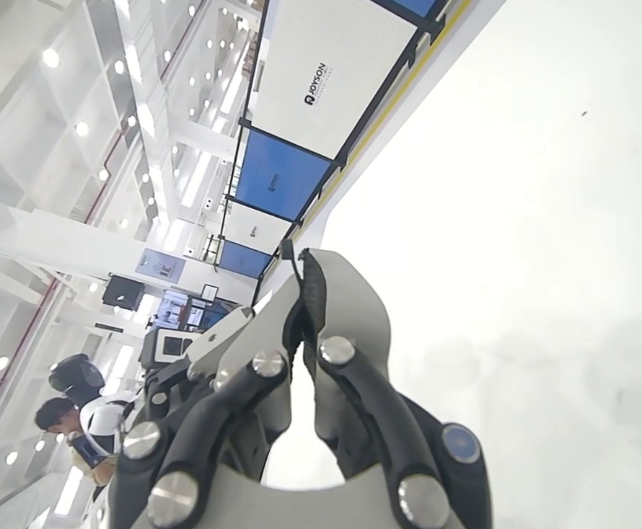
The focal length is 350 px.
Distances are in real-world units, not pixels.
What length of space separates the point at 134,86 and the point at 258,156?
18.588ft

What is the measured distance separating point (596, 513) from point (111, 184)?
857.9 cm

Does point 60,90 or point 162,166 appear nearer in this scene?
point 60,90

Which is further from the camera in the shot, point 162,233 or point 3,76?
point 162,233

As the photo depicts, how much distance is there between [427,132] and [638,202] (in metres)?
0.286

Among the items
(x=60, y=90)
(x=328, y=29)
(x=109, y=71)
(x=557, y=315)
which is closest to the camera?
(x=557, y=315)

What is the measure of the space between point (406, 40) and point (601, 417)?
2647 millimetres

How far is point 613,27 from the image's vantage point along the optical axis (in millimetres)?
225

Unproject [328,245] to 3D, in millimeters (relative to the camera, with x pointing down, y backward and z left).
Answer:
(-39, -690, -21)

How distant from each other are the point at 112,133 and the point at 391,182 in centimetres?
842.0

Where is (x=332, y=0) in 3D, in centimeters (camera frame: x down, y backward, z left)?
(-165.3, -210.7, -7.6)

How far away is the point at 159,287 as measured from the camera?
5344 millimetres

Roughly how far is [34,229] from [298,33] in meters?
5.064

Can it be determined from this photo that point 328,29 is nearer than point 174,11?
Yes

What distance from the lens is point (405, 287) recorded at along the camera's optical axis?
0.358 m

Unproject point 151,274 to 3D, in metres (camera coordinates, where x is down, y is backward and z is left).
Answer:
(0.178, -5.265, 2.775)

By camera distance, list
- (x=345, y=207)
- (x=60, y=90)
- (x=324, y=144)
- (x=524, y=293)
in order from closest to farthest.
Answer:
(x=524, y=293), (x=345, y=207), (x=324, y=144), (x=60, y=90)

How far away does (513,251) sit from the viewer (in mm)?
240

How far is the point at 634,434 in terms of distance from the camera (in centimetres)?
14.3

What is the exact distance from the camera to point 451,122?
379 mm

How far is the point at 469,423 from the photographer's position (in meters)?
0.222

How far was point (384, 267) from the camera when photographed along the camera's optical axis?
0.419 metres

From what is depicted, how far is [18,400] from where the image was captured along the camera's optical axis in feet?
19.611
